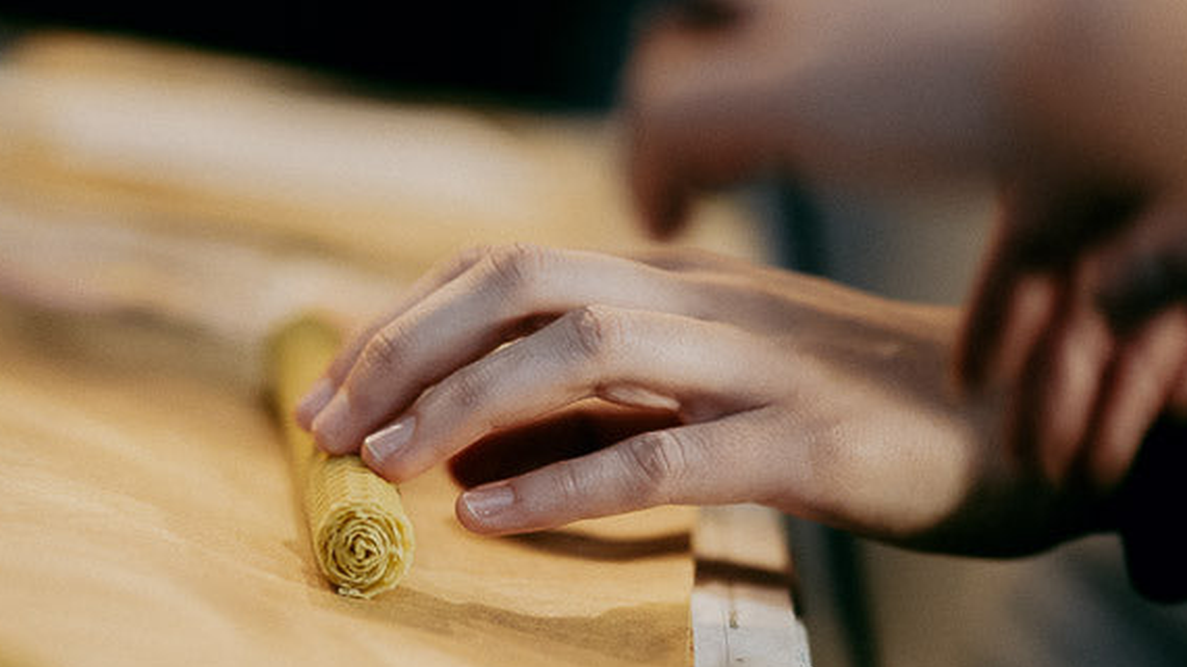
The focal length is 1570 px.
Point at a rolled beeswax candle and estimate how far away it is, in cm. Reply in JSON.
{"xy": [335, 481], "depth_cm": 35.2}
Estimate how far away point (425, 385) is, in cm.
37.1
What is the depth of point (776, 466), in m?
0.371
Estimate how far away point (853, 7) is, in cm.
48.2
